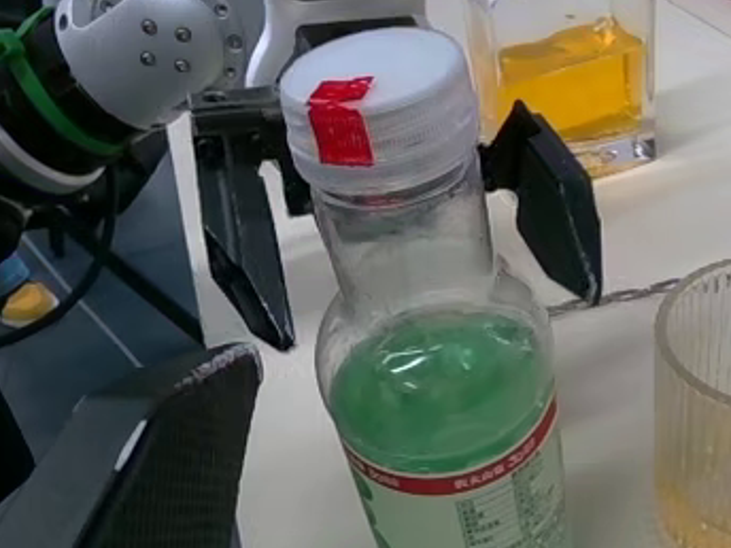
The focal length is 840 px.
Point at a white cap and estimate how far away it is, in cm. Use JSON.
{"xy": [381, 103], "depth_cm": 15.2}
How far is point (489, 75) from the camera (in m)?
0.44
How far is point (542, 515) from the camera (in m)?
0.22
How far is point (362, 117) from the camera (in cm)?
15.3
